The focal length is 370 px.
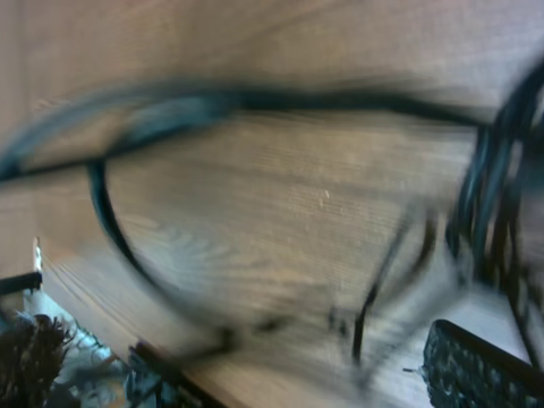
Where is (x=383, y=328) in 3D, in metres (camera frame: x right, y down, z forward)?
(0.091, 0.102, 0.308)

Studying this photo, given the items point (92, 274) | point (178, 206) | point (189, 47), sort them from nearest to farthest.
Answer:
point (189, 47) → point (178, 206) → point (92, 274)

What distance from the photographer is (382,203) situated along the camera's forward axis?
0.29 m

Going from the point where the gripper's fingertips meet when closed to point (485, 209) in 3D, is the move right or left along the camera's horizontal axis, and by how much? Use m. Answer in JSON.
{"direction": "right", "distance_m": 0.148}

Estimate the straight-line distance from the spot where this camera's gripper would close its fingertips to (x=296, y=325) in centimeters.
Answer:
28.4

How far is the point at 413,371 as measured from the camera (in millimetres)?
297

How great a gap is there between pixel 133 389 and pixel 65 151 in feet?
1.39

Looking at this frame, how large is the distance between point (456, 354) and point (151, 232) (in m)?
0.47

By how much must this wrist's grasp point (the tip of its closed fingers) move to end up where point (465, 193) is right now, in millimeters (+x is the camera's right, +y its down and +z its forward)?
(138, -42, 164)

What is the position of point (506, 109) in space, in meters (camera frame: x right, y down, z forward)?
(0.146, -0.059, 0.238)

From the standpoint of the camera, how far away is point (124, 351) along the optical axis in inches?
23.52

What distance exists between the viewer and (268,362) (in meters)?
0.40

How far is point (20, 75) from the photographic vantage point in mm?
707

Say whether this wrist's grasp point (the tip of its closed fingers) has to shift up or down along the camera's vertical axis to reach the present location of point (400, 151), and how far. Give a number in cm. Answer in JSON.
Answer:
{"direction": "up", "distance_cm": 7.4}

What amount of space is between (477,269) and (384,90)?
14.4cm

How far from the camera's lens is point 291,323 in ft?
1.20

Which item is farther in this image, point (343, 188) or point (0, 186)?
point (0, 186)

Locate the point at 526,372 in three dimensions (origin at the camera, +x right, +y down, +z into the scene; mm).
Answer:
(46, 30, 69)

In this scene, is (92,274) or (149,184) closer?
(149,184)

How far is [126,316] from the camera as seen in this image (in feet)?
1.89

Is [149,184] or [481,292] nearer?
[481,292]

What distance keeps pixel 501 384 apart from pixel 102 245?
0.62m

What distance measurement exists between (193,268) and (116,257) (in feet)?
0.64

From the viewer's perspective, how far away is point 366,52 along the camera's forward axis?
0.29 meters

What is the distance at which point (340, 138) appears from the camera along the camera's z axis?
309mm

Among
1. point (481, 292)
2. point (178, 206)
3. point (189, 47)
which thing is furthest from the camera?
point (178, 206)

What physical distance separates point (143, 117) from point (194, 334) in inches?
11.55
